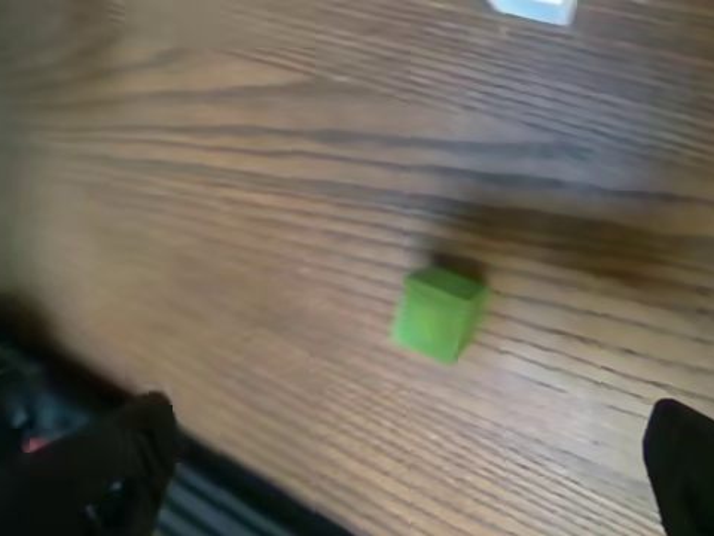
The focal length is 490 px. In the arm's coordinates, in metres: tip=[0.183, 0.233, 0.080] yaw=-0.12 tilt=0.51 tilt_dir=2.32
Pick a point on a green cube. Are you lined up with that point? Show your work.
Green cube: at (438, 313)
Spot straight below the gripper: (511, 312)
Error right in the picture ≈ -0.021 m
Error up in the picture ≈ 0.002 m
Picture right, in the arm's axes = (cos(yaw), sin(yaw)) = (cos(-0.12), sin(-0.12)) = (0.993, -0.120)
Picture up, in the arm's axes = (-sin(yaw), cos(yaw)) = (0.120, 0.993)
Move = error right * picture right + error up * picture up = -0.021 * (0.993, -0.120) + 0.002 * (0.120, 0.993) = (-0.021, 0.005) m
Target = tip + move = (0.183, 0.233) + (-0.021, 0.005) = (0.162, 0.238) m
Distance to move = sqrt((-0.021)^2 + 0.005^2) = 0.022 m
Lined up (within 0.02 m)? 0.022 >= 0.02, so no
